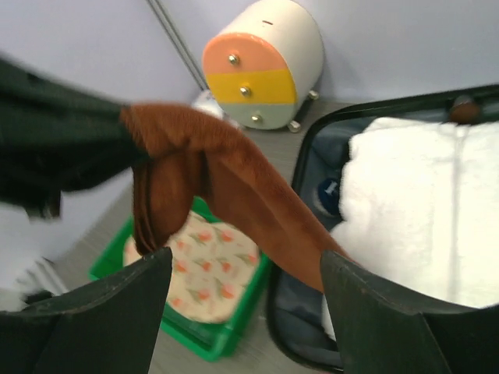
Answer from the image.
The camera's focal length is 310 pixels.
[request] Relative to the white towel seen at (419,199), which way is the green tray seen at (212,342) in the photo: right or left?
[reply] Left.
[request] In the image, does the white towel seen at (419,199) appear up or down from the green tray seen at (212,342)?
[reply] Up.
